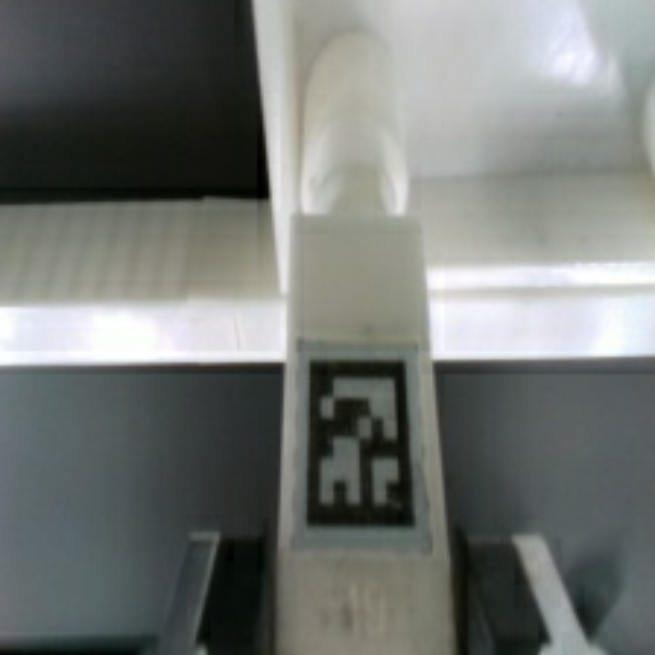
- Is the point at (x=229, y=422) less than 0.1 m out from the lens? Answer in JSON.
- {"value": false}
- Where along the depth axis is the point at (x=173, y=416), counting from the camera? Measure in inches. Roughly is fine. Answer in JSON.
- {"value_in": 10}
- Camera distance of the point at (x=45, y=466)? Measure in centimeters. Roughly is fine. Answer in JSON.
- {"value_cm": 27}
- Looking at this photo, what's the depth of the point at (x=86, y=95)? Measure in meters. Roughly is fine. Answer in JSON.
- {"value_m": 0.16}
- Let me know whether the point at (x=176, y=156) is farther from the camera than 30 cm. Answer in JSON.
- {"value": false}
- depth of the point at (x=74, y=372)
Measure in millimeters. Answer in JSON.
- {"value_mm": 232}
